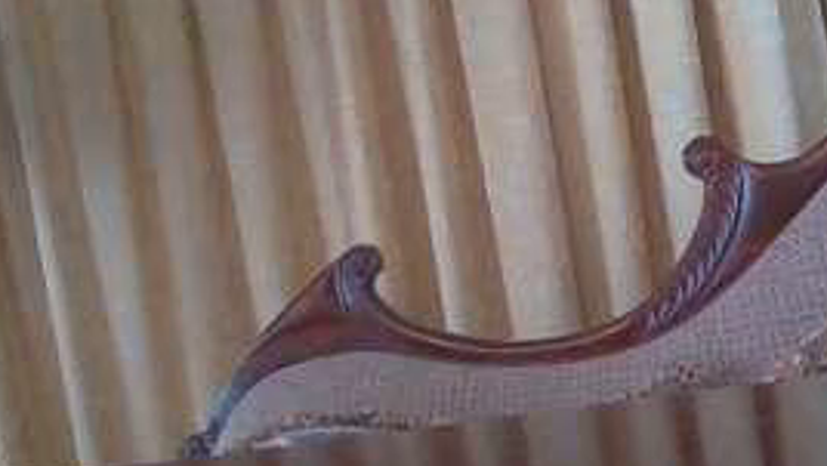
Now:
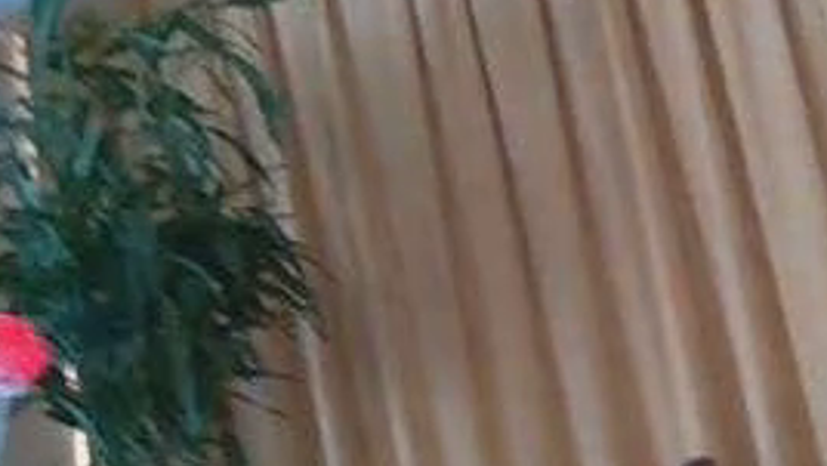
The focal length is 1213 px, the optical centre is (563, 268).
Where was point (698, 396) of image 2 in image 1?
[375, 190]
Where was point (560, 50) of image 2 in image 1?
out of view
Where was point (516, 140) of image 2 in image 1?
out of view
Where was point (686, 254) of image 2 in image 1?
[371, 37]
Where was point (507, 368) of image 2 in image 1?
[167, 152]
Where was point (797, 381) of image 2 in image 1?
[480, 180]
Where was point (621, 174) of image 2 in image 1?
out of view
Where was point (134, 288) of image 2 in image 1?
out of view
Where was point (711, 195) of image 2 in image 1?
out of view
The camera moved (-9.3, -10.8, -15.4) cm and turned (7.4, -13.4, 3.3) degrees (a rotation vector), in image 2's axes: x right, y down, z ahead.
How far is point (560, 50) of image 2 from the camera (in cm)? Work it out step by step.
Same point in image 1: out of view, so can't triangulate
Estimated depth ≈ 278.3 cm
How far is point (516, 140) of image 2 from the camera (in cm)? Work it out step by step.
Same point in image 1: out of view, so can't triangulate
Estimated depth ≈ 281.4 cm
